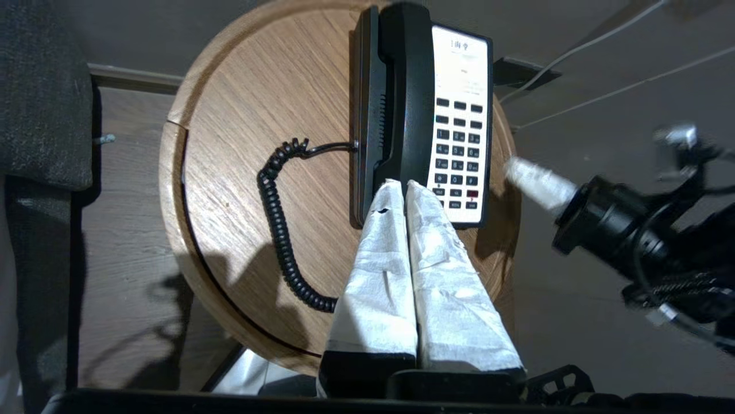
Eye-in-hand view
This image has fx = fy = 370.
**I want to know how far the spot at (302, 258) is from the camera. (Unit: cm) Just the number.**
37.6

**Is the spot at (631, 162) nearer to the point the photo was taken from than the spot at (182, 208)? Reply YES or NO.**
NO.

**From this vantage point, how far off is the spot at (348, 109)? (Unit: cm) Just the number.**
40.8

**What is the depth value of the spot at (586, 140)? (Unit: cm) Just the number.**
98.6

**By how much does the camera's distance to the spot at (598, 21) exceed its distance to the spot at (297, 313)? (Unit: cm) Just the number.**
31.2

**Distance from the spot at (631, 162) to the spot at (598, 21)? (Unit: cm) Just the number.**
36.3

